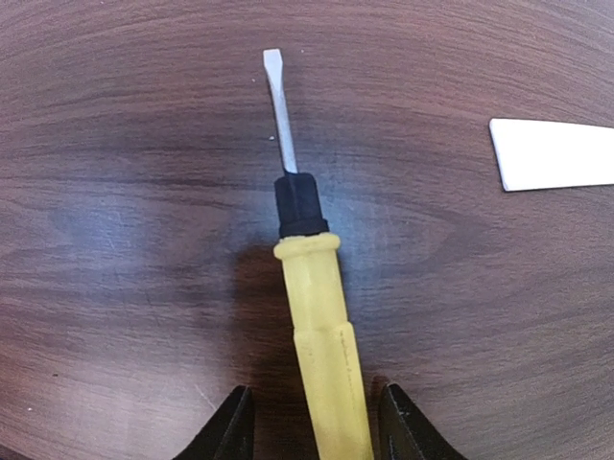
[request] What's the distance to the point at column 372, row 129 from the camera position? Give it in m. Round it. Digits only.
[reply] 0.11
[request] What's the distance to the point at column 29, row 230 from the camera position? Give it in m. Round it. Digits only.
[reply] 0.10
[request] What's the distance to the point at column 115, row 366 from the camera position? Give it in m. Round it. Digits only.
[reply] 0.10
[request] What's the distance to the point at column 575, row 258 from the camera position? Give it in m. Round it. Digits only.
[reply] 0.11
